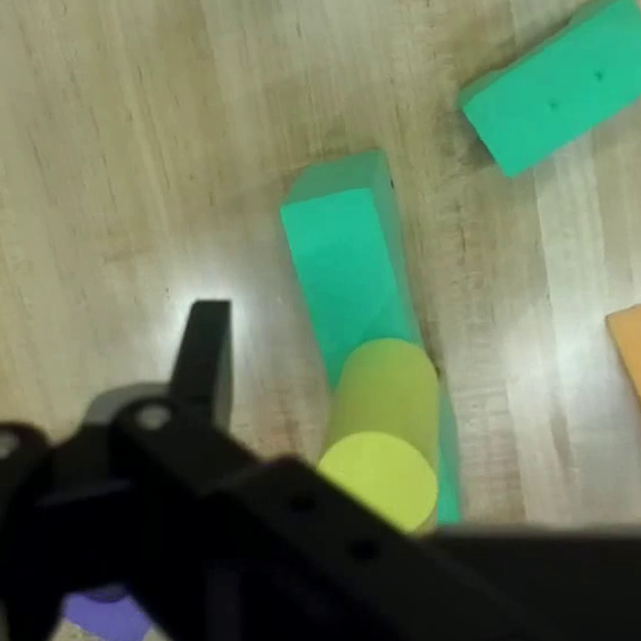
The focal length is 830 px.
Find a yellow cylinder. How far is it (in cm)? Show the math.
Position in the image: (380, 443)
Edges: (327, 433), (438, 435)
Apparent size = sqrt((438 - 327)^2 + (435 - 433)^2) = 111 px
Physical size ≈ 3.6 cm
Depth = focal length * physical size / apparent size = 830 * 3.6 / 111 = 26.9 cm
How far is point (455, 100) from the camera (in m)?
0.371
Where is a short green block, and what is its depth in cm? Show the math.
Position in the image: (577, 79)
Edges: (541, 43), (595, 126)
Apparent size = sqrt((595 - 541)^2 + (126 - 43)^2) = 99 px
Physical size ≈ 3.9 cm
Depth = focal length * physical size / apparent size = 830 * 3.9 / 99 = 32.7 cm
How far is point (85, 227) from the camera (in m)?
0.419
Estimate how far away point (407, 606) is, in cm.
7.4
